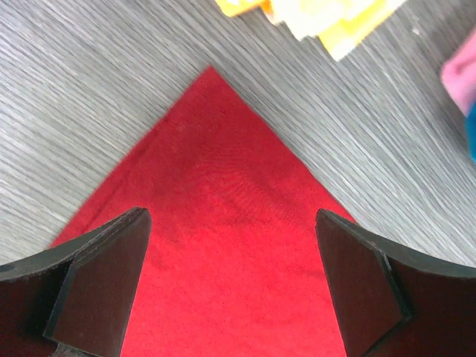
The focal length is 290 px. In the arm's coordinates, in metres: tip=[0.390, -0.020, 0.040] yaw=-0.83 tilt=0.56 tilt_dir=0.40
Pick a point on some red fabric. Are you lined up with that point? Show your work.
Red fabric: at (233, 285)
Where the gripper would land: (223, 195)
Error right in the picture ≈ 0.007 m
Error up in the picture ≈ -0.070 m
Picture right, in the arm's axes = (cos(yaw), sin(yaw)) = (cos(-0.83), sin(-0.83)) = (0.675, -0.738)
Picture up, in the arm's axes = (-sin(yaw), cos(yaw)) = (0.738, 0.675)
Move = error right * picture right + error up * picture up = 0.007 * (0.675, -0.738) + (-0.070) * (0.738, 0.675) = (-0.047, -0.052) m
Target = tip + move = (0.390, -0.020) + (-0.047, -0.052) = (0.343, -0.072) m
Length of the move = sqrt((-0.047)^2 + (-0.052)^2) = 0.070 m
Lined up (within 0.02 m)? 0.070 >= 0.02, so no
